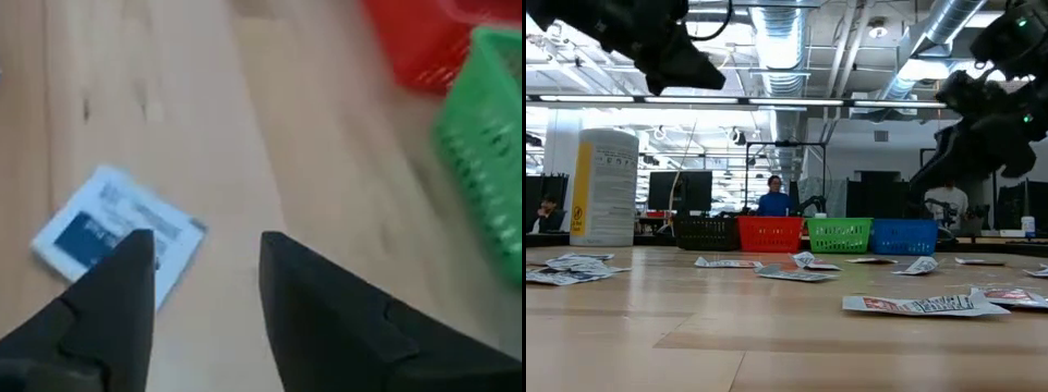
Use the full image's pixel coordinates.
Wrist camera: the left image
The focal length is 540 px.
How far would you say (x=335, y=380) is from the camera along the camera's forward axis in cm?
7.6

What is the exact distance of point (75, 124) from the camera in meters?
0.216

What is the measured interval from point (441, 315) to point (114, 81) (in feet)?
0.562

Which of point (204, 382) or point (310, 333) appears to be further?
point (204, 382)

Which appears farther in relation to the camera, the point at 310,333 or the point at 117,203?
the point at 117,203

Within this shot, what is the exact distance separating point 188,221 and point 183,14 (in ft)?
0.418

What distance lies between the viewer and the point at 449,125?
282mm

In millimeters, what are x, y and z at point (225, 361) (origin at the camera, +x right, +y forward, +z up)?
(-13, 190, -57)

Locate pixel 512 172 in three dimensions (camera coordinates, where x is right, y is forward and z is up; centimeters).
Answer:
(10.1, 24.3, 1.1)

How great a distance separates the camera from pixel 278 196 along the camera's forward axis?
238 millimetres

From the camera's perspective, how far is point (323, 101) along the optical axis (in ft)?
0.923

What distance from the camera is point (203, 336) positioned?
0.627 ft

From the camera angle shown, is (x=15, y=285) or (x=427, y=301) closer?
(x=15, y=285)

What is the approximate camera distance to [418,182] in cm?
27.5

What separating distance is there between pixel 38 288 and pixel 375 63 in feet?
0.737

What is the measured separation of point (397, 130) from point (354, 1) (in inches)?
4.10

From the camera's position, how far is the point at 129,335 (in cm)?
7.1
